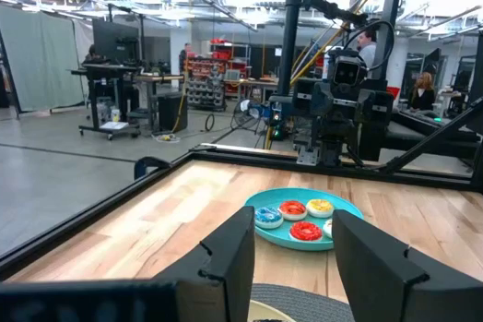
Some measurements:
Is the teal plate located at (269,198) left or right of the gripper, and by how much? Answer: 0.5 in left
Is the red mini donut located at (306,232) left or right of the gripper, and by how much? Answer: 1.5 in right
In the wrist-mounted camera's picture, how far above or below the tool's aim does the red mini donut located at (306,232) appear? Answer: 6.8 in down
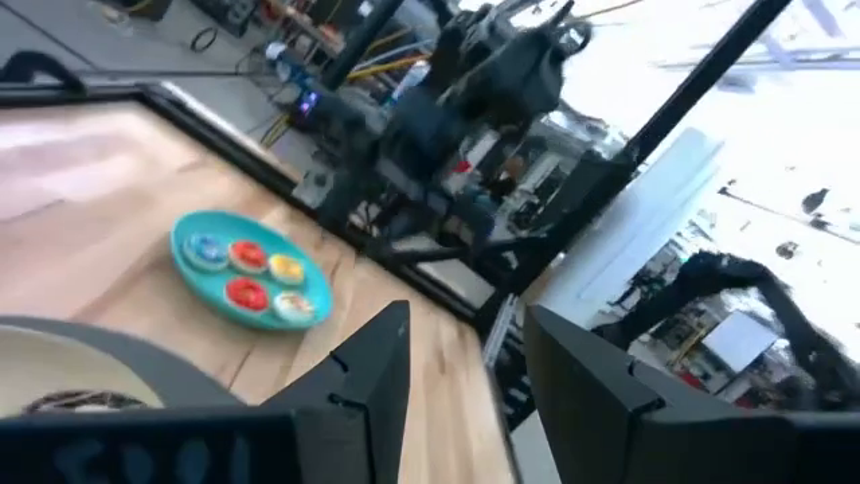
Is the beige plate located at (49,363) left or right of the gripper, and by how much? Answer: 10.1 in left
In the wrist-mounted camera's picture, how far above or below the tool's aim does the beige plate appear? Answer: 4.3 in down
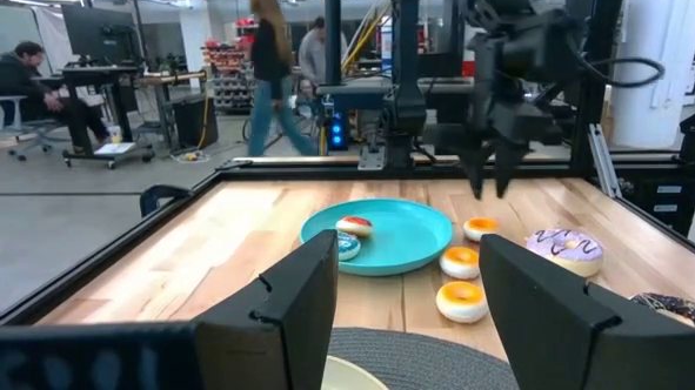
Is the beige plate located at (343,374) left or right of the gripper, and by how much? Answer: 1.4 in left
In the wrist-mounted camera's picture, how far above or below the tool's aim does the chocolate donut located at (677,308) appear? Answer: 5.7 in down
